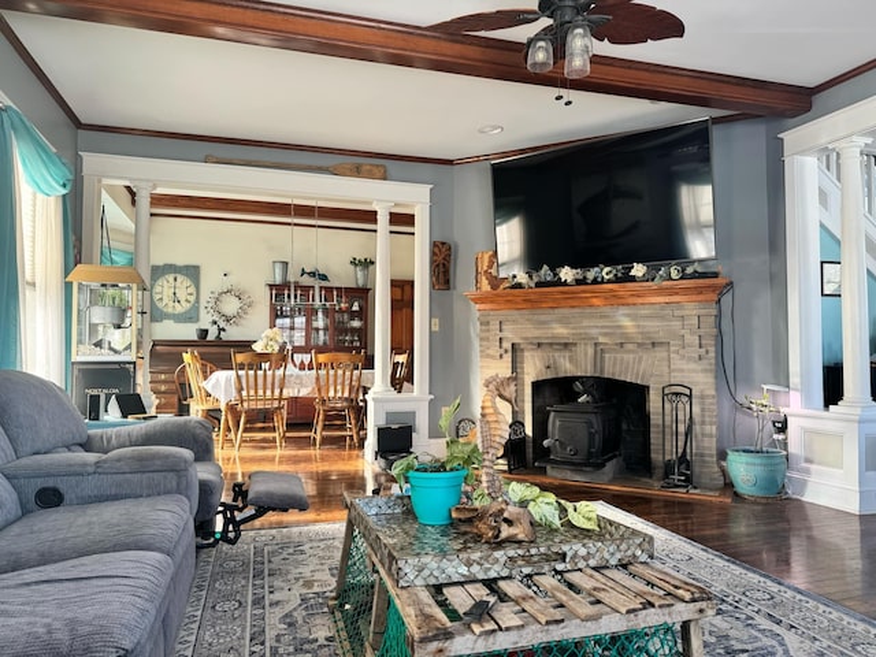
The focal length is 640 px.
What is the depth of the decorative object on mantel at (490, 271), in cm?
551.6
